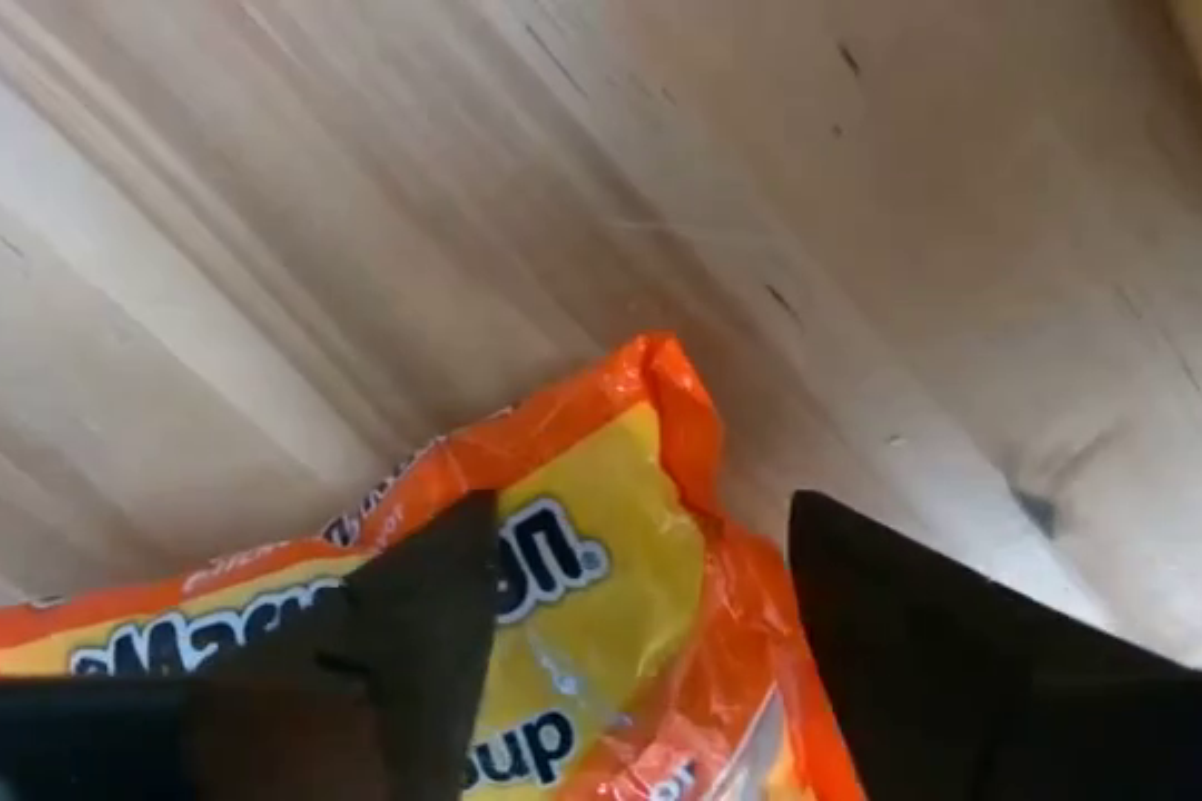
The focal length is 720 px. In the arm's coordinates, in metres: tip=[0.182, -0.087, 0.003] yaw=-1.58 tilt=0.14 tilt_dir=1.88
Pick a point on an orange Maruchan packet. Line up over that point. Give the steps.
Orange Maruchan packet: at (655, 699)
Spot straight below the gripper: (655, 525)
Offset right in the picture ≈ 0.002 m
Offset up in the picture ≈ -0.015 m
Picture right, in the arm's axes = (cos(yaw), sin(yaw)) = (cos(-1.58), sin(-1.58)) = (-0.009, -1.000)
Picture up, in the arm's axes = (-sin(yaw), cos(yaw)) = (1.000, -0.009)
Move = offset right × picture right + offset up × picture up = 0.002 × (-0.009, -1.000) + (-0.015) × (1.000, -0.009) = (-0.015, -0.002) m
Goal = tip + move = (0.182, -0.087) + (-0.015, -0.002) = (0.167, -0.089) m
Length of the move = √((-0.015)² + (-0.002)²) = 0.015 m
Lined up before moving (within 0.02 m)? 0.015 < 0.02, so yes
